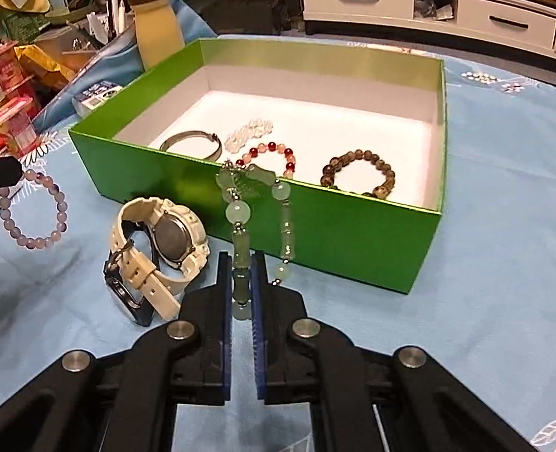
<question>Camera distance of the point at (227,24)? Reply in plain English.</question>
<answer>From the lens, the point at (227,24) is about 160.3 cm away.</answer>
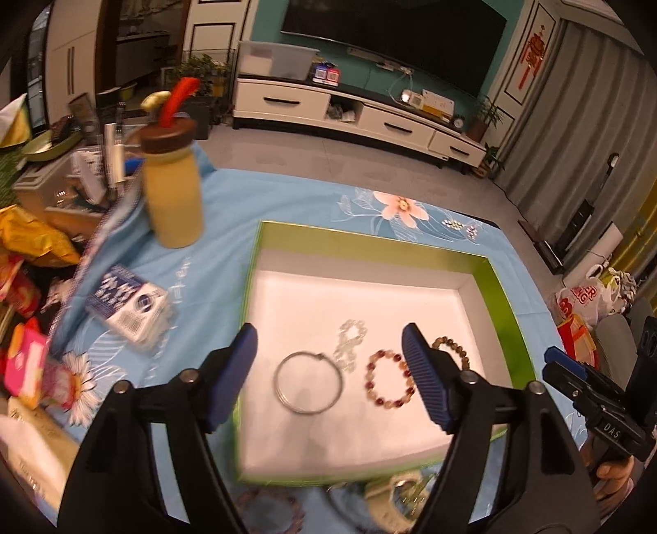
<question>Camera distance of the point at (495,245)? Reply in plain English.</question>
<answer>From the lens, the point at (495,245) is about 45.5 cm away.</answer>
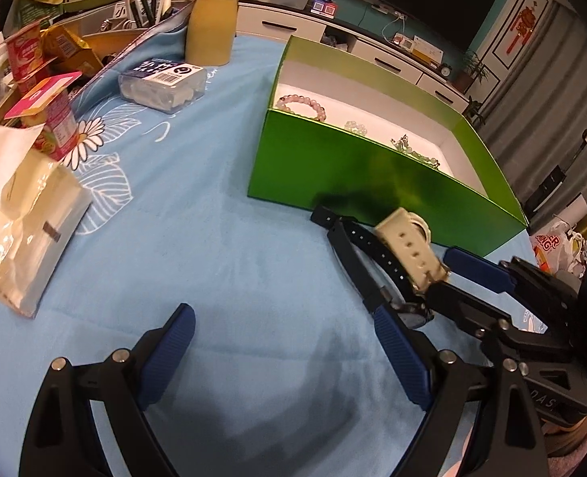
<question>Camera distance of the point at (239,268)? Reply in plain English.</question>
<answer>From the lens, the point at (239,268) is about 14.4 cm away.</answer>
